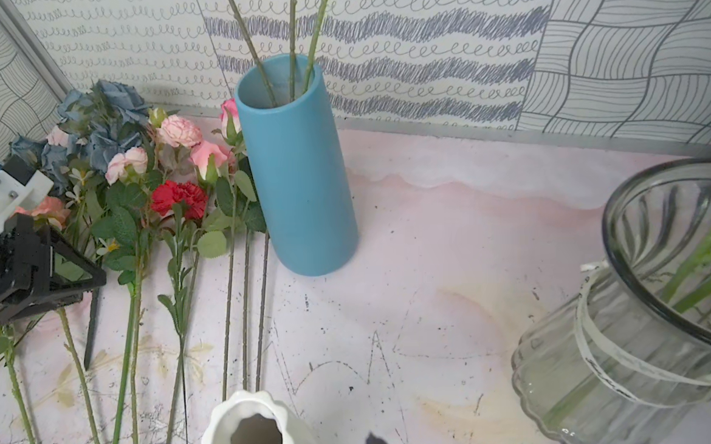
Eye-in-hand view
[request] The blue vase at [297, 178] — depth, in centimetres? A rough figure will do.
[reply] About 35cm.
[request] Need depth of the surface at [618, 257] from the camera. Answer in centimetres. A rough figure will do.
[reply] I'd estimate 22cm.
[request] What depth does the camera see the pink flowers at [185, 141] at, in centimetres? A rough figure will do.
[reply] It's about 51cm away.
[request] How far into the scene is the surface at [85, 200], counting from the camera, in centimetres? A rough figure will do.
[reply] I'd estimate 51cm.
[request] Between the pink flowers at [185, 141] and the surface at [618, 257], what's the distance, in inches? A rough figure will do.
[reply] That's roughly 18in.
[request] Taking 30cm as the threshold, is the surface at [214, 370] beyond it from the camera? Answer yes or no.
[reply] Yes
